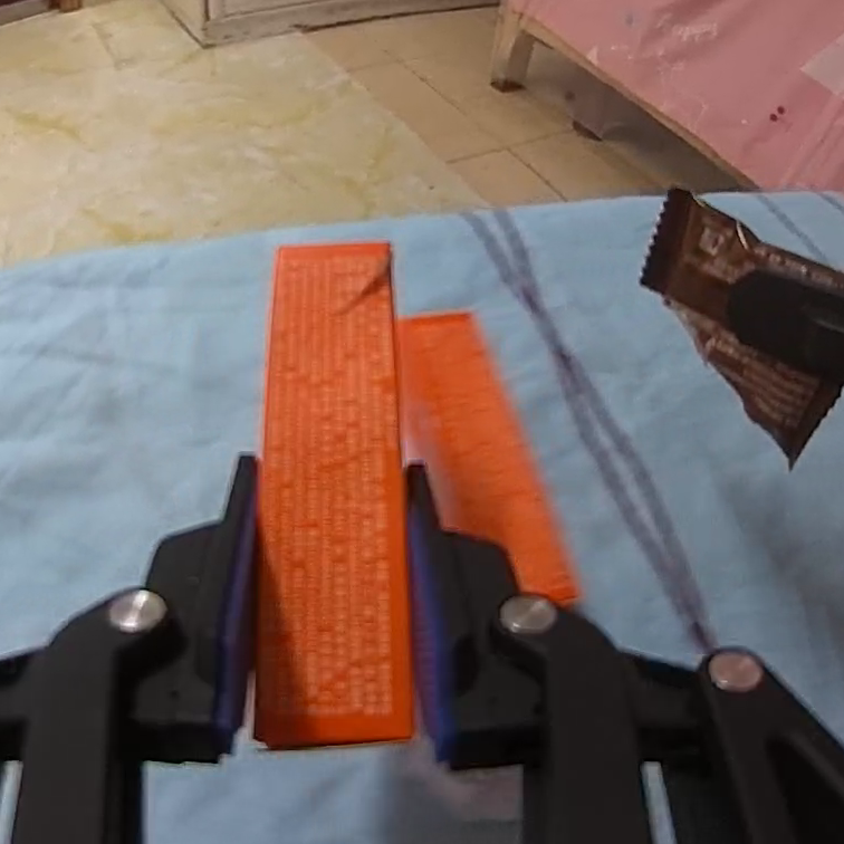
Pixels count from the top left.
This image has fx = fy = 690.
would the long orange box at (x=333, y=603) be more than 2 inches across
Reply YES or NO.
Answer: NO
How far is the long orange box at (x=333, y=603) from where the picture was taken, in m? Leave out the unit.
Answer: 0.096
